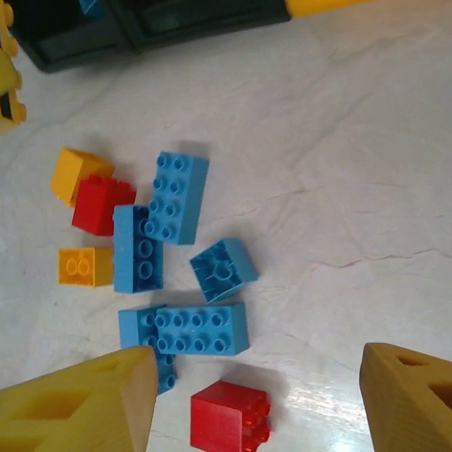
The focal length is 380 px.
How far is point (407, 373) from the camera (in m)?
0.07
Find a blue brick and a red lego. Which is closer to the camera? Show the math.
Blue brick: at (175, 203), depth ≈ 26.1 cm
Red lego: at (229, 413), depth ≈ 22.3 cm
Compare the depths: 22.3 < 26.1
Answer: red lego
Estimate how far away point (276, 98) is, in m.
0.25
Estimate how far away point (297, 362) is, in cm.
23.6
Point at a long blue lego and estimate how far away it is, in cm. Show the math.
Pixel: (137, 253)
Edge pixels: (137, 206), (137, 291)
Apparent size = 291 - 206 = 85 px
Actual size ≈ 6.3 cm
Distance = focal length · actual size / apparent size = 380 · 6.3 / 85 = 28.2 cm
